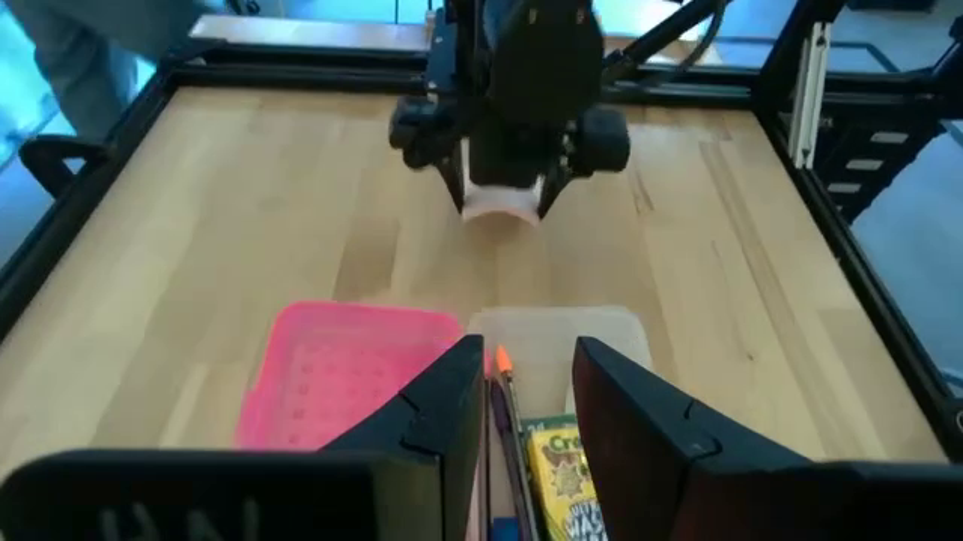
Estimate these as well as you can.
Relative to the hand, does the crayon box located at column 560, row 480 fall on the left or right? Right.
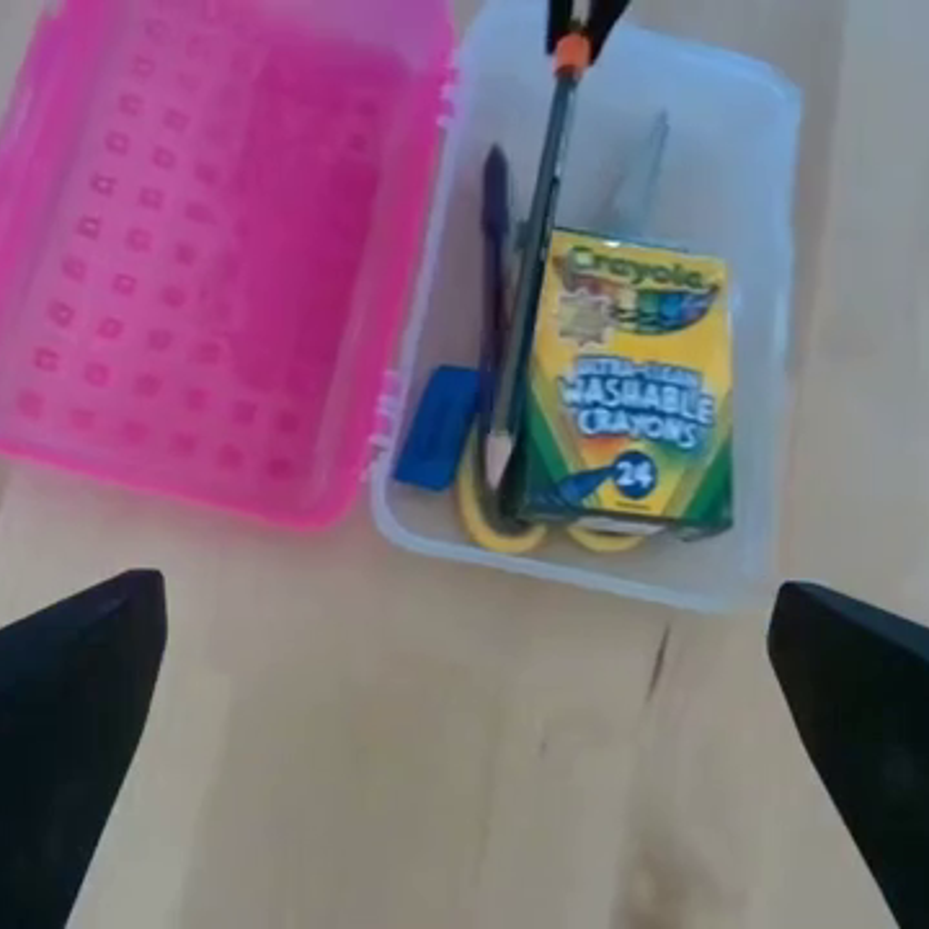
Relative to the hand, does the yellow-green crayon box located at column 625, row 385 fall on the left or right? Right.
